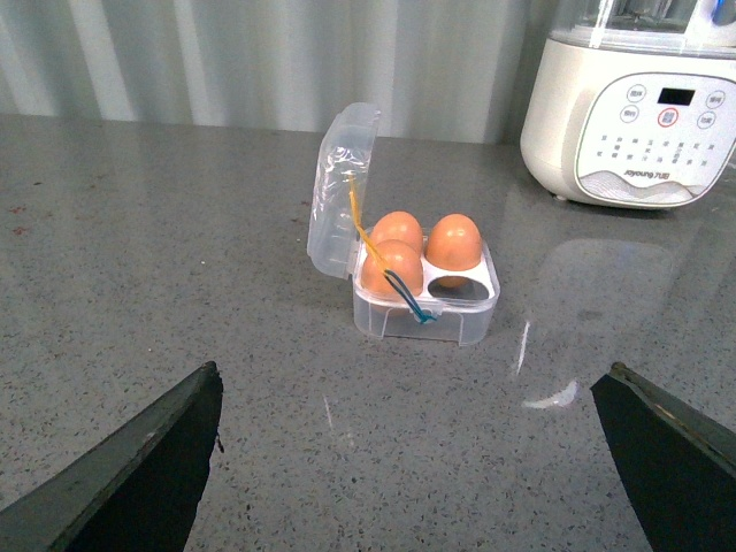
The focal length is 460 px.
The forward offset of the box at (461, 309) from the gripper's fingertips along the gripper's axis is 17.2 cm.
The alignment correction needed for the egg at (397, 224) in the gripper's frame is 1.3 cm right and 6.2 cm down.
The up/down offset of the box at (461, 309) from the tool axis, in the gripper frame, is 9.5 cm down.
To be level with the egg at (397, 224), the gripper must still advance 23.5 cm.
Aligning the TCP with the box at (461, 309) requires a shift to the right.
